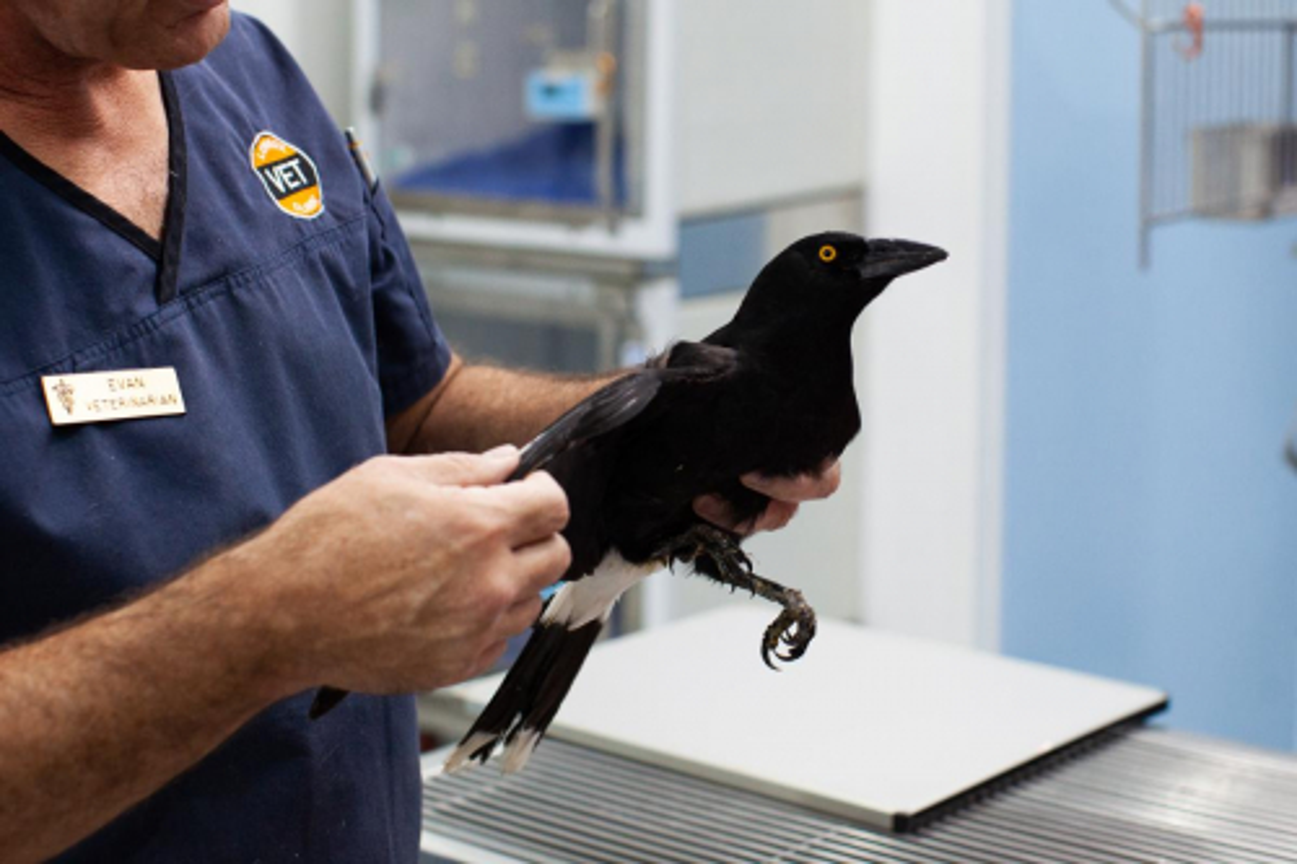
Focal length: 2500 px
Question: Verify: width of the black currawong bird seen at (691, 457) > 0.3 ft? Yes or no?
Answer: Yes.

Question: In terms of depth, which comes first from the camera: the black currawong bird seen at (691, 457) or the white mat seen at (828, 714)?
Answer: The black currawong bird.

